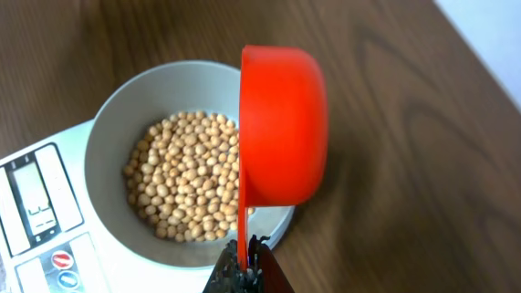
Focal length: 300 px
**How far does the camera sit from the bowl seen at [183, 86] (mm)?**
About 188 mm

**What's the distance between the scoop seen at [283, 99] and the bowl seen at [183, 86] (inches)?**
About 4.3 in

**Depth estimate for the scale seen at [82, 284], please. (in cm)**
About 19.9 cm

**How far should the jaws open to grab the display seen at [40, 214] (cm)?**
About 1.8 cm

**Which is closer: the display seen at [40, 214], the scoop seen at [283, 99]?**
The scoop

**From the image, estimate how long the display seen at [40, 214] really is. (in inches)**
About 2.0 in

